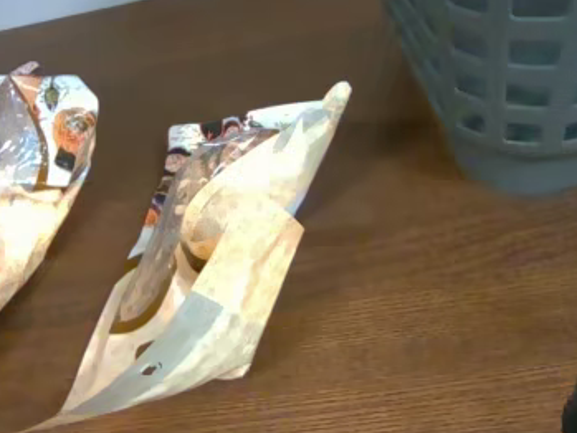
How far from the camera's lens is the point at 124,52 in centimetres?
50.5

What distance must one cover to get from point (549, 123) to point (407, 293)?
10.2cm

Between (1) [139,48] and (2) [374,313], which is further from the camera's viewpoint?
(1) [139,48]

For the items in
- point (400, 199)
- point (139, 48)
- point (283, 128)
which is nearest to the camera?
point (283, 128)

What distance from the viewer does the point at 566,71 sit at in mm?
213

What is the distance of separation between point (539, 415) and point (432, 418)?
4.2cm

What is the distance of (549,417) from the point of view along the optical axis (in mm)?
210

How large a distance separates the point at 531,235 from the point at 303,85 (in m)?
0.21

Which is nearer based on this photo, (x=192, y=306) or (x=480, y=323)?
(x=192, y=306)

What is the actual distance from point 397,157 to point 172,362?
0.19m

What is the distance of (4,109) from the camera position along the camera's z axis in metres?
0.30

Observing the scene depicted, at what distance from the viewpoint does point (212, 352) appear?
21.0 cm

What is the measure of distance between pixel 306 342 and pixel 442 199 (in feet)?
0.37

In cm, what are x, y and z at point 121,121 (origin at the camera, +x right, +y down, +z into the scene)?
(-13.0, -7.4, 42.1)

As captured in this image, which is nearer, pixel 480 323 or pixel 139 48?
pixel 480 323

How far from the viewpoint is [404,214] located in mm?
298

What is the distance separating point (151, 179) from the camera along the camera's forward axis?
36.4 centimetres

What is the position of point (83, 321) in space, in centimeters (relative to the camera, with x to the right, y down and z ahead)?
(-11.0, 5.7, 29.1)

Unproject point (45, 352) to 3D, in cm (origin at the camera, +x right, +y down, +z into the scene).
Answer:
(-12.7, 7.1, 28.1)

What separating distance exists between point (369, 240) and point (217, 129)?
0.12m

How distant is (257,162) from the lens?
266mm

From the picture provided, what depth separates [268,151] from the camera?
267mm

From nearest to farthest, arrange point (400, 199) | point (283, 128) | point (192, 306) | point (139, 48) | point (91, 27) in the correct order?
point (192, 306)
point (283, 128)
point (400, 199)
point (139, 48)
point (91, 27)
